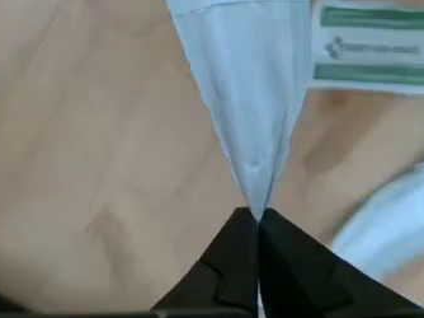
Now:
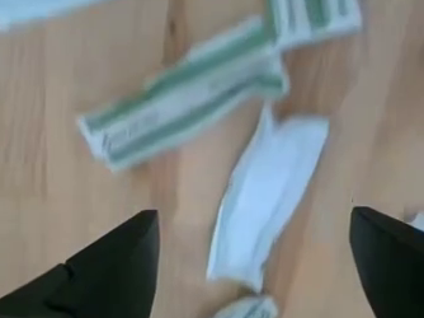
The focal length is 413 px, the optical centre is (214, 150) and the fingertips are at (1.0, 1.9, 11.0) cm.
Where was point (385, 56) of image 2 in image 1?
out of view
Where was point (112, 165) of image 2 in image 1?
[313, 78]
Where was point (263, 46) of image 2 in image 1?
out of view
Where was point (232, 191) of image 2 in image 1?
[414, 178]
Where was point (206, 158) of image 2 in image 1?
[417, 125]
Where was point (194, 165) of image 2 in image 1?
[396, 127]
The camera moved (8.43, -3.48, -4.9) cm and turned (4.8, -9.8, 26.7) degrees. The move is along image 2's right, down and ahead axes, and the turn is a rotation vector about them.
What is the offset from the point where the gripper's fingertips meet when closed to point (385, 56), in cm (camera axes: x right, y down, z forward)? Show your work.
Same point in image 1: out of view, so can't triangulate
Depth ≈ 15.8 cm
Right of the camera = (x - centre x) * depth / focal length = (385 - 214) * 15.8 / 413 = 6.5 cm
Down from the camera = (y - centre y) * depth / focal length = (56 - 150) * 15.8 / 413 = -3.6 cm
Offset = (right, down, depth) - fingertips = (6.5, -3.6, 15.8) - (1.0, 1.9, 11.0) = (5.5, -5.5, 4.8) cm
Between the fingers? no
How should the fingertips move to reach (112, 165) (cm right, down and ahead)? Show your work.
Same point in image 1: (313, 78)
Lens distortion: small
With the camera's turn undone = (313, 78) rotated by (-4.8, 9.8, -26.7) degrees = (349, 55)
Shift in x = 349 - 112 = 237 px
Pixels from centre = 349 - 214 = 135 px
Depth = (focal length * move right - pixels from centre * move ahead) / shift = (413 * 8.43 - 135 * (-4.9)) / 237 = (3481.59 - (-661.5)) / 237 = 4143.09 / 237 = 17.5 cm
Right of the camera = (x - centre x) * depth / focal length = (112 - 214) * 17.5 / 413 = -4.3 cm
Down from the camera = (y - centre y) * depth / focal length = (165 - 150) * 17.5 / 413 = 0.6 cm
Offset = (right, down, depth) - fingertips = (-4.3, 0.6, 17.5) - (1.0, 1.9, 11.0) = (-5.3, -1.3, 6.5) cm
Between the fingers? no
